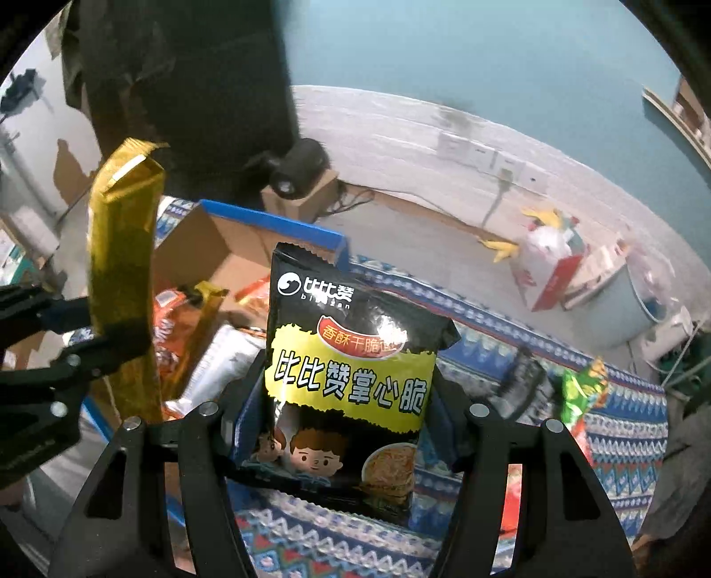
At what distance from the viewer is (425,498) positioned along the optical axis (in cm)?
22.5

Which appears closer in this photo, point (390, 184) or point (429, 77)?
point (429, 77)

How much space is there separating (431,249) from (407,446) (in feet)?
2.75

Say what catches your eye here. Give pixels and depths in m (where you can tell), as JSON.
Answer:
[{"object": "dark wrapper", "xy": [525, 383], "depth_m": 0.243}, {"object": "black noodle bag", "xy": [351, 369], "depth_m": 0.093}, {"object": "green pack", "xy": [578, 391]}]

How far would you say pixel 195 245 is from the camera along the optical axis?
0.34 meters

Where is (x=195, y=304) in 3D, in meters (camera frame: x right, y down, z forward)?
(-0.158, 0.018, 0.261)

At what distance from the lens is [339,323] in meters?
0.10

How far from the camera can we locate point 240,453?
67 mm

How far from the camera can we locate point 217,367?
0.26m

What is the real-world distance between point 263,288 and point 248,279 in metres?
0.08

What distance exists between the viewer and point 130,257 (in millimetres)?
97

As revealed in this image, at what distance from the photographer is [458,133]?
0.63 metres

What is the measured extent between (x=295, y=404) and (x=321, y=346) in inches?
0.92

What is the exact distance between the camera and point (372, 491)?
0.08 meters

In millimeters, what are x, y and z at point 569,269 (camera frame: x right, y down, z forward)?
(590, -47, 539)

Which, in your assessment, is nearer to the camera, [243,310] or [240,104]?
[243,310]

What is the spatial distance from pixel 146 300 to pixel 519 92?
793 mm

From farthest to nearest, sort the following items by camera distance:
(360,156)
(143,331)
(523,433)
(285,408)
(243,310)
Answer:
(360,156) > (243,310) > (143,331) > (285,408) > (523,433)
